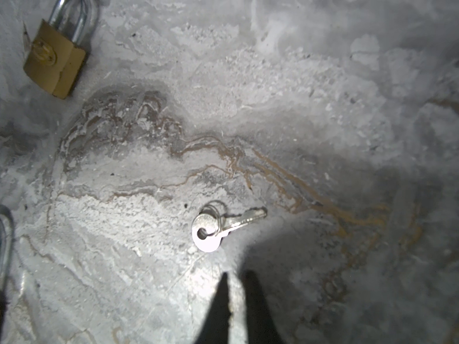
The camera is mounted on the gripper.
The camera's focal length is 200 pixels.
> Suppose a robot must pull the padlock seen at (55, 57), not push it, so it lines up with the image centre. Which side of the padlock seen at (55, 57) should the gripper hold, right or left?
a. left
b. right
b
> Where should a highlight box go to cover the padlock seen at (55, 57), right or left?
a. left
b. right
a
> After mirroring the image top-to-bottom, which would appear higher, the key seen at (212, 226) or the padlock seen at (55, 57)?
a. the padlock
b. the key
b
